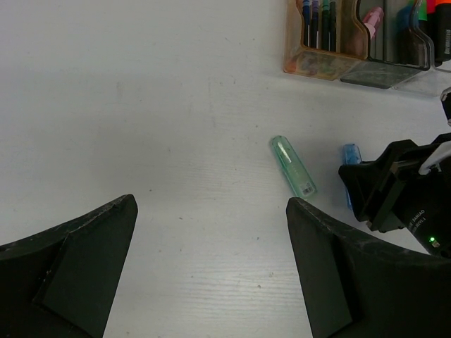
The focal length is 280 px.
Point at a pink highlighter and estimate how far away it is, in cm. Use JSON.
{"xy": [373, 19], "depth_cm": 37.8}
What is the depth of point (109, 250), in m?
0.116
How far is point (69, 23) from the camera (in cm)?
33.1
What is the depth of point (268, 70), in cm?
36.0
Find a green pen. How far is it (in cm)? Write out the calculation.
Position in the image: (303, 186)
Endpoints: (275, 137), (309, 198)
Apparent span = √((309 − 275)² + (198 − 137)²) = 70 px
Physical span ≈ 8.5 cm
Depth = focal length × physical span ÷ apparent span = 280 × 8.5 ÷ 70 = 34.0 cm
